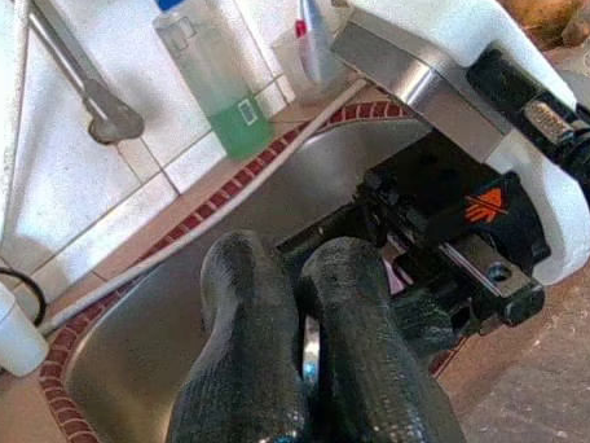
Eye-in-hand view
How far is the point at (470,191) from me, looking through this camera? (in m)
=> 0.157
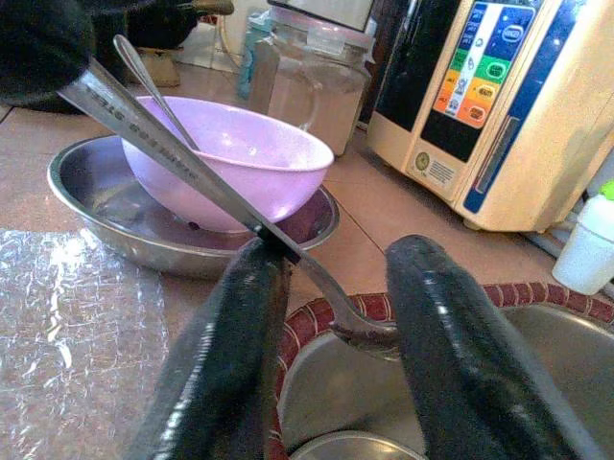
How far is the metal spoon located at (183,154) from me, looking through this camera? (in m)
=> 0.086
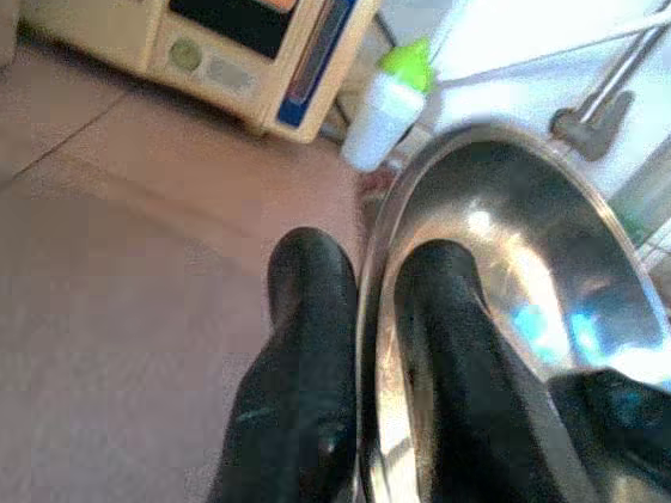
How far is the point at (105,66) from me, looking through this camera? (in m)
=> 0.341
